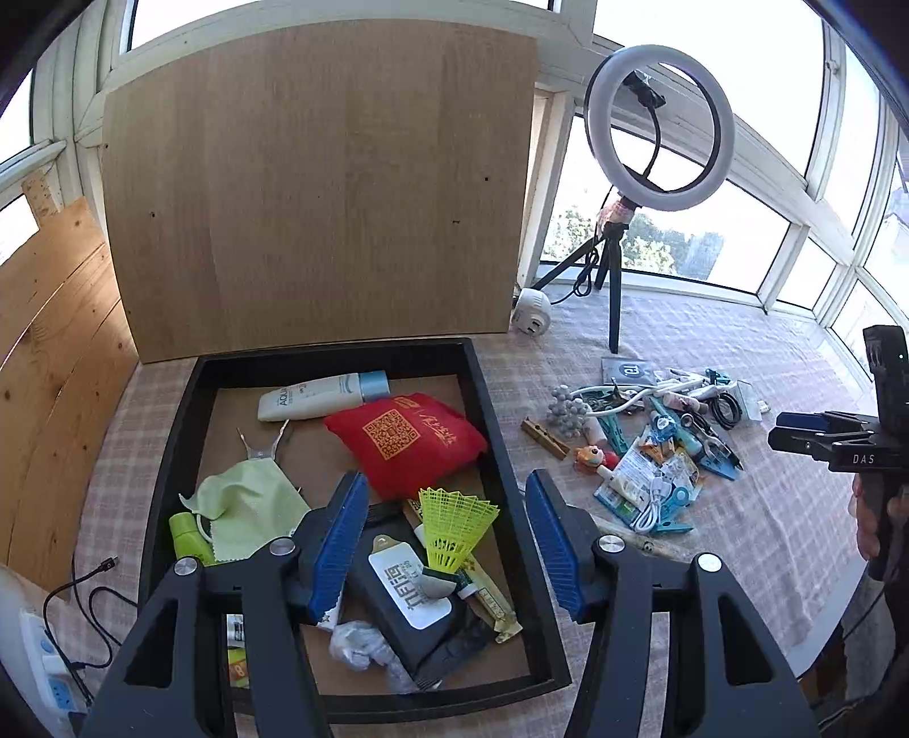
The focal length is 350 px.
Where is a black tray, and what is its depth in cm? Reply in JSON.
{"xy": [472, 386], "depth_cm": 34.9}
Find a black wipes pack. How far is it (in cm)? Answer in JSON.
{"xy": [409, 602], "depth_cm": 21.3}
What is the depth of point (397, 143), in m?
0.307
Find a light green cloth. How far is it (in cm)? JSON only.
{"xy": [249, 504], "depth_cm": 24.3}
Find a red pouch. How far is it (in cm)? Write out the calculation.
Position in the image: (409, 440)
Edge pixels: (379, 397), (441, 480)
Size in the image = √((441 - 379)² + (480 - 397)²) = 104 px
Real size ≈ 9.0 cm
Distance = focal length · real size / size in the image = 350 · 9.0 / 104 = 30.3 cm
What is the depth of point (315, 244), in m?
0.354
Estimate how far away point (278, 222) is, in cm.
32.8
